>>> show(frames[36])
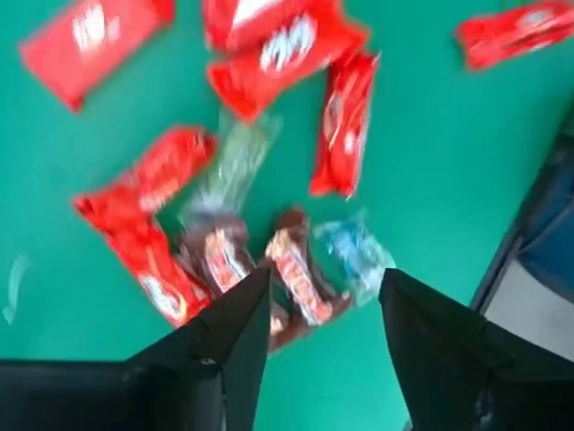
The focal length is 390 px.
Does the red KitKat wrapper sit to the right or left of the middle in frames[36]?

left

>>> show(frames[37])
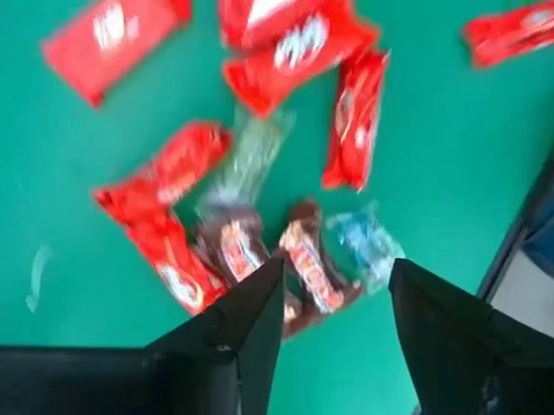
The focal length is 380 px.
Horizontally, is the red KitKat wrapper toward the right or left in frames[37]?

left

